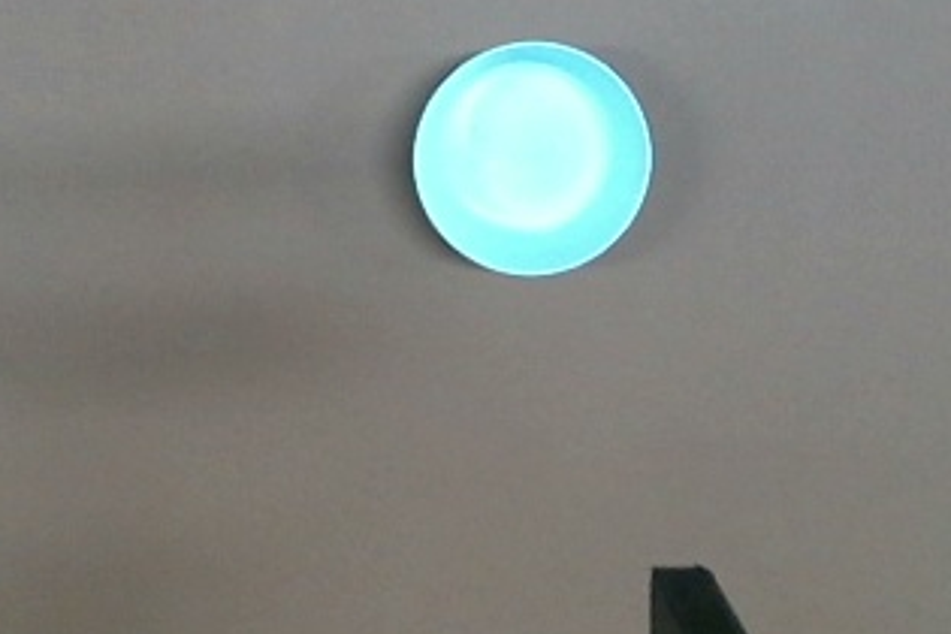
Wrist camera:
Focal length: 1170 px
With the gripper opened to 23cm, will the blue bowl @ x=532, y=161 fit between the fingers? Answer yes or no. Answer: Yes.
